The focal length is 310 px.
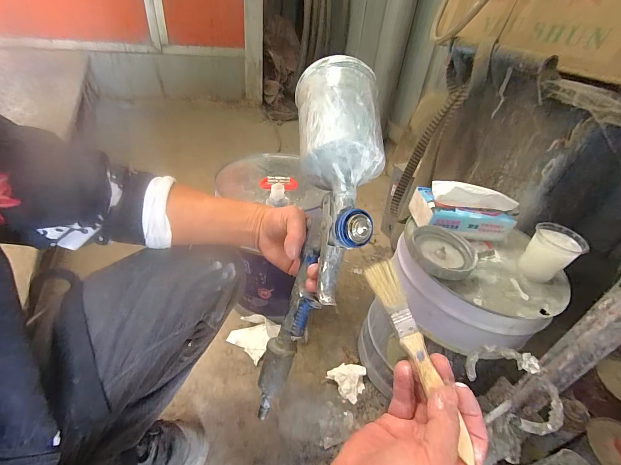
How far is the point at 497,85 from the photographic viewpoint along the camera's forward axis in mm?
607

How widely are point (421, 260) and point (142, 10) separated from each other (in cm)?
187.4

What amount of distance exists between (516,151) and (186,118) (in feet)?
5.48

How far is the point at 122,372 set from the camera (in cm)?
35.8

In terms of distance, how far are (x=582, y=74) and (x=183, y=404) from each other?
898mm

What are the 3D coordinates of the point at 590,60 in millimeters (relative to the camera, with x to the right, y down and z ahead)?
(441, -272, 488)

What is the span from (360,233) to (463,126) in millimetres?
565

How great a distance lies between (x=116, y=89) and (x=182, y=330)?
171.7 centimetres

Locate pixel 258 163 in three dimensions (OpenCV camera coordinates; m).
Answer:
(-0.124, -0.164, 0.733)

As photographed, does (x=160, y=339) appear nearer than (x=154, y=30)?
Yes

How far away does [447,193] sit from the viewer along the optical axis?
0.52 meters

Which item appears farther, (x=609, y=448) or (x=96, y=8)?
(x=96, y=8)

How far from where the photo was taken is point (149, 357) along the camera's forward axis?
1.216 ft

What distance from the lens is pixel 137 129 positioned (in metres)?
1.67

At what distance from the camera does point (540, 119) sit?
0.57 metres

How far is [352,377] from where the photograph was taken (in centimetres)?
65.6

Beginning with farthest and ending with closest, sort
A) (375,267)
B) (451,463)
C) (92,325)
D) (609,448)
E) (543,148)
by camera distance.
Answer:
1. (543,148)
2. (609,448)
3. (92,325)
4. (375,267)
5. (451,463)

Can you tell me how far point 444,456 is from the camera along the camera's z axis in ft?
0.64

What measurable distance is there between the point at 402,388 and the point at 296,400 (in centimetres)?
46.5

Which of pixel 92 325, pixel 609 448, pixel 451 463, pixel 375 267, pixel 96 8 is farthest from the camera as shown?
pixel 96 8

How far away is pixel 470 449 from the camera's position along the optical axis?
221mm

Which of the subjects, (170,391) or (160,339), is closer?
(160,339)

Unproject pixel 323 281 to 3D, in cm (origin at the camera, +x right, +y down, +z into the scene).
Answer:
(1.3, 4.8, 30.7)
